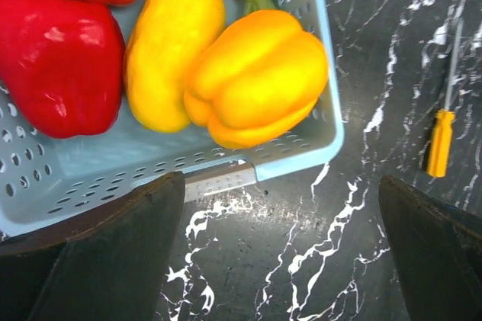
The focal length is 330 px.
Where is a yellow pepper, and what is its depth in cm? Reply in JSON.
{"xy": [256, 78], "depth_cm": 17.6}
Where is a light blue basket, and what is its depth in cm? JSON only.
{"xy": [45, 178], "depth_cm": 22.2}
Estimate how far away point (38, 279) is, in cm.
6.2
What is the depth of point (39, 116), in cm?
19.6
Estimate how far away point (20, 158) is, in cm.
20.1
